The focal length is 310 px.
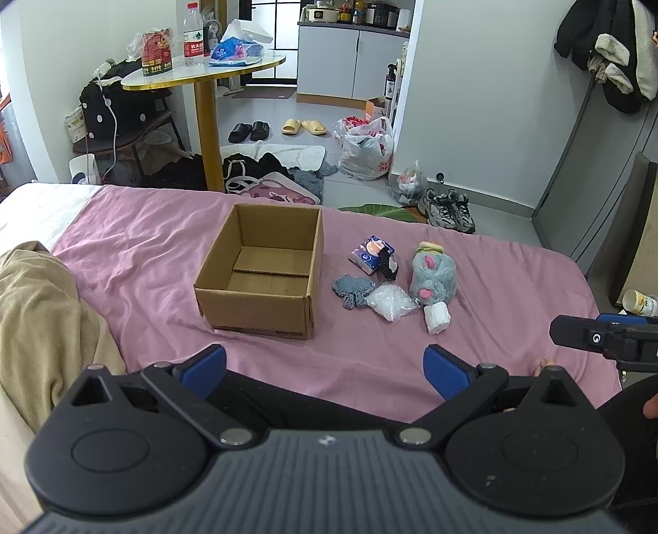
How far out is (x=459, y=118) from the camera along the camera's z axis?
1202mm

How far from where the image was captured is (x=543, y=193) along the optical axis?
1.37 meters

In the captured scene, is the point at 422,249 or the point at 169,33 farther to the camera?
the point at 169,33

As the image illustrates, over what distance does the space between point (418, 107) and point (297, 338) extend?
49.24 inches

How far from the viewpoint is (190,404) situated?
70 millimetres

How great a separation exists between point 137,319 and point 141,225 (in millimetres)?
254

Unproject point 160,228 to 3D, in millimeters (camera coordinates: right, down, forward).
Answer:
(-347, -98, 573)

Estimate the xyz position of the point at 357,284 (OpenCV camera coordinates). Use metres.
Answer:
(0.050, 0.016, 0.490)

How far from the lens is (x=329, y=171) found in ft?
5.17

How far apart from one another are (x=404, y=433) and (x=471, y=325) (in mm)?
461

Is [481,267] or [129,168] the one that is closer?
[481,267]

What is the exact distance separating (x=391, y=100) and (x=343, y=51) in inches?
38.18

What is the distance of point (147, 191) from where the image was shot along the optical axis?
642 millimetres

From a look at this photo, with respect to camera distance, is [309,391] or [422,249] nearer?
[309,391]

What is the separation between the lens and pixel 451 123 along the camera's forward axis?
4.040 feet

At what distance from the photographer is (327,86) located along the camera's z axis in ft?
7.29

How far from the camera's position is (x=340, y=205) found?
54.90 inches
